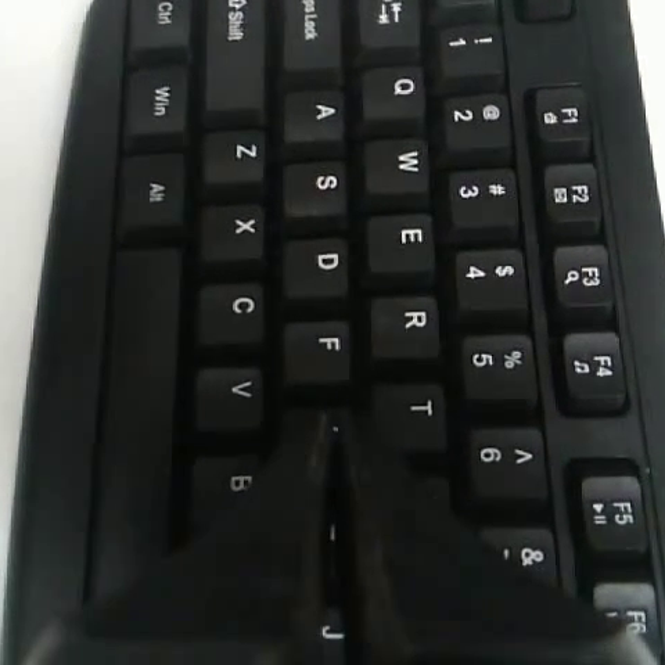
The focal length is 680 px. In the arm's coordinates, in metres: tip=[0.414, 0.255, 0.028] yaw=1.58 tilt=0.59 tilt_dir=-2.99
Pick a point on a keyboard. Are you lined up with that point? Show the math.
Keyboard: at (377, 208)
Going straight down, the gripper lands at: (341, 490)
Offset right in the image ~ 0.008 m
Offset up in the image ~ 0.062 m
Image right, in the arm's axes = (cos(yaw), sin(yaw)) = (cos(1.58), sin(1.58)) = (-0.009, 1.000)
Image up, in the arm's axes = (-sin(yaw), cos(yaw)) = (-1.000, -0.009)
Move = offset right * image right + offset up * image up = 0.008 * (-0.009, 1.000) + 0.062 * (-1.000, -0.009) = (-0.062, 0.007) m
New position = tip + move = (0.414, 0.255) + (-0.062, 0.007) = (0.352, 0.262) m
Distance to move = sqrt((-0.062)**2 + 0.007**2) = 0.062 m
Lined up (within 0.02 m)? 0.062 >= 0.02, so no
